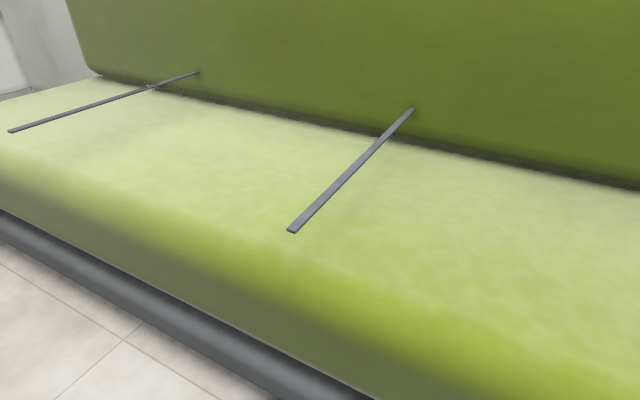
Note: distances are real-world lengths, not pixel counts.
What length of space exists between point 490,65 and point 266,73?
757mm

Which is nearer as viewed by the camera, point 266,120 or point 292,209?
point 292,209

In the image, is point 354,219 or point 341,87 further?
point 341,87

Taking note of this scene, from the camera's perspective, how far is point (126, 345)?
1.10m

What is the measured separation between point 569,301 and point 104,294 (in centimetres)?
124.1

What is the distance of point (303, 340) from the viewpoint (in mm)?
793

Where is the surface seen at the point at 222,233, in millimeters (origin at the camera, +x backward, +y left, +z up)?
(-872, 225, -77)

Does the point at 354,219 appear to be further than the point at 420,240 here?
Yes

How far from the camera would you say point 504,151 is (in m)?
1.12

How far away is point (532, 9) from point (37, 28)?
10.631ft

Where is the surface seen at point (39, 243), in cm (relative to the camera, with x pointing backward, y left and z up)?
(-129.7, 96.2, -14.9)

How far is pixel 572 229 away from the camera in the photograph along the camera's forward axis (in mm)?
881

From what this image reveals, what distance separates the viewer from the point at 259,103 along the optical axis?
4.860 feet

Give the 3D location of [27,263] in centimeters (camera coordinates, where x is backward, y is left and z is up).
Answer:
(-138.7, 107.2, -23.3)

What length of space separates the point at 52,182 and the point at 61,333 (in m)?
0.45

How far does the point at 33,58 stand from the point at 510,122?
347.3 cm

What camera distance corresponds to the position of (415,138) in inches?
49.50

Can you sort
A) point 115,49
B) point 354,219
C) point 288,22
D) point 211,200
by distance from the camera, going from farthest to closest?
point 115,49 → point 288,22 → point 211,200 → point 354,219

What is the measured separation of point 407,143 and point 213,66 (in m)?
0.82

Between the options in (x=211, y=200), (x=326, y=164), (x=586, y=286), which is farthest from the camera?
(x=326, y=164)

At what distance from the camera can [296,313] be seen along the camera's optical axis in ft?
2.51

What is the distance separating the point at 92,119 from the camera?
4.752ft

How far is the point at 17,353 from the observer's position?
42.36 inches
